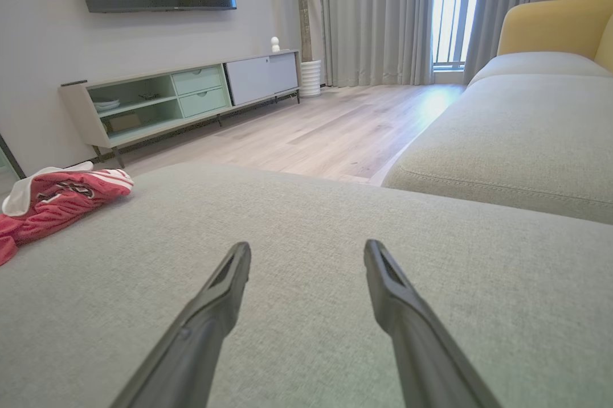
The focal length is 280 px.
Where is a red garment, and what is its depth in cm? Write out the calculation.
Position in the image: (68, 194)
Edge pixels: (17, 184), (46, 235)
Apparent size = √((46 − 17)² + (235 − 184)²) = 59 px
Actual size ≈ 7.6 cm
Distance from the camera = focal length × actual size / apparent size = 280 × 7.6 / 59 = 36.1 cm
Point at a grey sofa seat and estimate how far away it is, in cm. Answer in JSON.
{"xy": [542, 283], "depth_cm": 19.2}
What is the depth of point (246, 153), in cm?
174.0
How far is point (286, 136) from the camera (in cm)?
197.5
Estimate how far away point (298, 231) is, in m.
0.278
